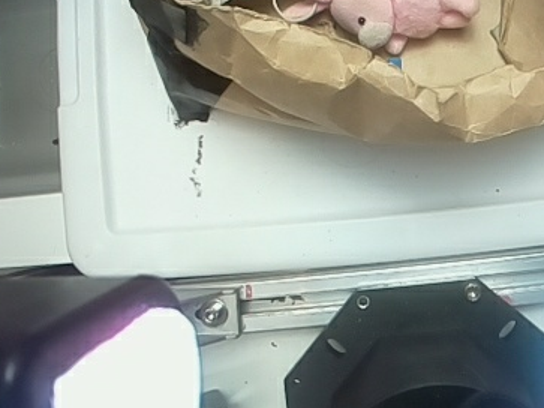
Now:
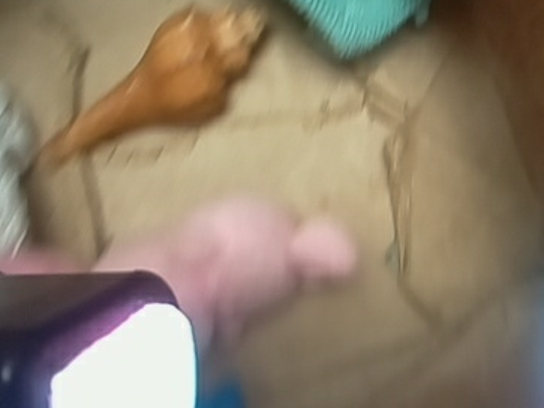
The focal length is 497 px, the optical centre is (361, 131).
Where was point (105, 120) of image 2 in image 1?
out of view
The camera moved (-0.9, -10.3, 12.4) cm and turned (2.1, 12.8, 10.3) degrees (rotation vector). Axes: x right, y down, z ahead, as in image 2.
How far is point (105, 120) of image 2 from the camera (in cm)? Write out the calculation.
Same point in image 1: out of view, so can't triangulate
Depth by eye ≈ 16.9 cm
